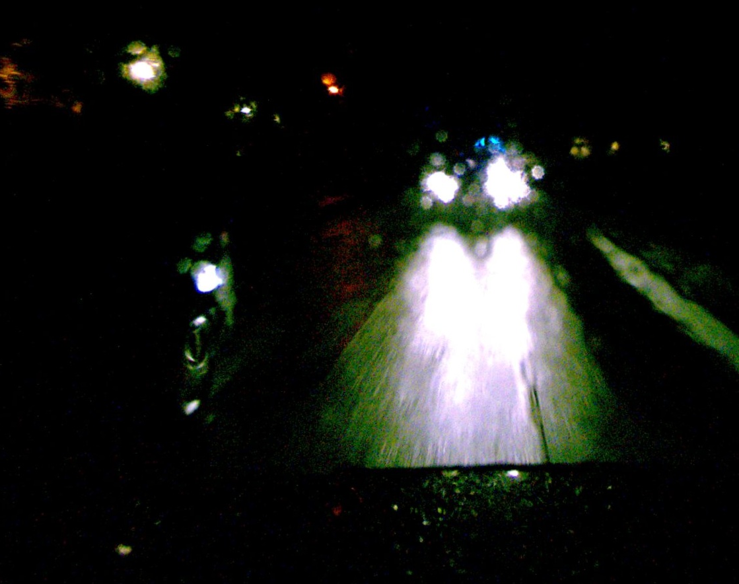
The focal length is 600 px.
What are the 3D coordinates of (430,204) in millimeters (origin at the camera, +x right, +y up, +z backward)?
(1979, 2851, -20156)

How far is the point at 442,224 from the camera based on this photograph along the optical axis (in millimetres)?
14450

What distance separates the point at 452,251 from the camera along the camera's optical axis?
1049 cm

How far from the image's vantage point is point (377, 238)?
12566 millimetres

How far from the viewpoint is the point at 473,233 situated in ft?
41.4

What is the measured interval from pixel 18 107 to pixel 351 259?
62.6ft

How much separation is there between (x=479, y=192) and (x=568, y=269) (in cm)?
650

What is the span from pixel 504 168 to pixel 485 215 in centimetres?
151

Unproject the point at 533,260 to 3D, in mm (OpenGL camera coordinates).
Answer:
(2502, 429, -9123)

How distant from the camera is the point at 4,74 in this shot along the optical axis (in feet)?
73.0

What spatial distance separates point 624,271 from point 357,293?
340 cm

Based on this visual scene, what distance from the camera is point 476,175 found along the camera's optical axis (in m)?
13.6

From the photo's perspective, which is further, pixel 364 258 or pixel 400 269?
pixel 364 258

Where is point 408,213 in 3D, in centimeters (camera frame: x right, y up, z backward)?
(110, 223, -1760)

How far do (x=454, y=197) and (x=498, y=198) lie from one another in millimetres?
1350

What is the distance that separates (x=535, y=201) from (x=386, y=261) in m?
10.4

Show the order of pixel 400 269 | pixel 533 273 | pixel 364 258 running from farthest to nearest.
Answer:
pixel 364 258, pixel 400 269, pixel 533 273

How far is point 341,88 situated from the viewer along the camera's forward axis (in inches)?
1110

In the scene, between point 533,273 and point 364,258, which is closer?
point 533,273

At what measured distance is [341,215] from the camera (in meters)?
17.6

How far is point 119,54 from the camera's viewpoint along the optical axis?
7153 centimetres

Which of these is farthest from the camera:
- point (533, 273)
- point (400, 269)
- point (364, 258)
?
point (364, 258)
